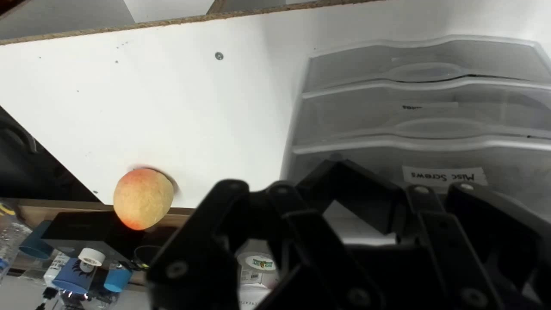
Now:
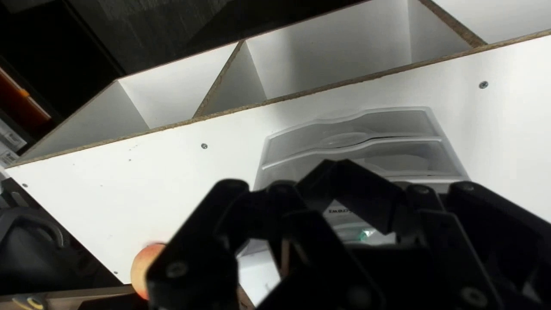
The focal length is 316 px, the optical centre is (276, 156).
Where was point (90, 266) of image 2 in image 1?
[66, 175]
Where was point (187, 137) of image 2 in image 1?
[198, 41]
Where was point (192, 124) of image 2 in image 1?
[207, 22]
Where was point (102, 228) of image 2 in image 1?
[79, 143]
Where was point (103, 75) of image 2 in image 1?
out of view
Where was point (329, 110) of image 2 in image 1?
[401, 28]
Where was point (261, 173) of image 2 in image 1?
[301, 104]
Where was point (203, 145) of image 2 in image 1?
[217, 55]
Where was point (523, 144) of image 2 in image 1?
out of view
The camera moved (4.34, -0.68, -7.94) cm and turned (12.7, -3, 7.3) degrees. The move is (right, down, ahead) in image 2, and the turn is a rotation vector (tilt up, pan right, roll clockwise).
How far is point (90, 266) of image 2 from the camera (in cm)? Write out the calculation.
Same point in image 1: (66, 175)
Lens distortion: small
With the camera's turn undone = (66, 175) rotated by (-12.7, 3, -7.3) degrees = (88, 272)
Parallax in y = 272 - 266 = 6 px, too small to triangulate
Estimated depth: about 121.3 cm
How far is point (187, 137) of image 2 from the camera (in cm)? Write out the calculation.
Same point in image 1: (198, 41)
Lens distortion: small
With the camera's turn undone = (198, 41) rotated by (-12.7, 3, -7.3) degrees = (210, 125)
Parallax in x = 210 - 187 = 23 px
Pixels from centre = 210 - 276 = -66 px
Depth = (focal length * move right - pixels from centre * move ahead) / parallax = (316 * 4.34 - (-66) * (-7.94)) / 23 = (1371.44 - 524.04) / 23 = 847.4 / 23 = 36.8 cm
